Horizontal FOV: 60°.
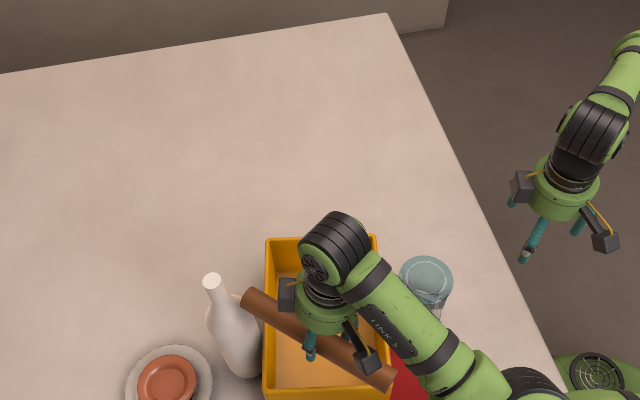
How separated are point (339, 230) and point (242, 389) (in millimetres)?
510

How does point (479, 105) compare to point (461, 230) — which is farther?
point (479, 105)

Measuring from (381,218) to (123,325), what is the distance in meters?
0.547

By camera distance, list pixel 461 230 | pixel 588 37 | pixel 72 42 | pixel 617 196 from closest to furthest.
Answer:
pixel 461 230
pixel 617 196
pixel 72 42
pixel 588 37

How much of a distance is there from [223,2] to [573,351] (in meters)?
1.832

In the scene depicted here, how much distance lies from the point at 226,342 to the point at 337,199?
1.475ft

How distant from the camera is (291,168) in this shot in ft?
4.104

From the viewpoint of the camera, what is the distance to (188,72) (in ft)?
4.717

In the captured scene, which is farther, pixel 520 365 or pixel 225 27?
pixel 225 27

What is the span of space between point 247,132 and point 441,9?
1.623 meters

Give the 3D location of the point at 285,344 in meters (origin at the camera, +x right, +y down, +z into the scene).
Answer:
(-0.062, 0.259, 1.005)

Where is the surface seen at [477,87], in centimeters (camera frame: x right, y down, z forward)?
(68.4, -48.9, 243.2)

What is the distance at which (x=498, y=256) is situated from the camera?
3.652 ft

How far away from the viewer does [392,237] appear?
1.143m

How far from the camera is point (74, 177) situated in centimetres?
124.8

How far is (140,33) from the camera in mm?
2324

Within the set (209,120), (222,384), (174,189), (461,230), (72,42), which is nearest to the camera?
(222,384)

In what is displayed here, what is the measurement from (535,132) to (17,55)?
2.131 m

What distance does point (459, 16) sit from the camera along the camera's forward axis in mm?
2713

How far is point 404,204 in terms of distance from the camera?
3.902 feet

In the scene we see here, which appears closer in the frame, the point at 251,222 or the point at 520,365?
the point at 520,365

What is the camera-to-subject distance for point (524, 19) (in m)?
2.691

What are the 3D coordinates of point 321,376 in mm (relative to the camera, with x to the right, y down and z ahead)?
(3, 305, 968)
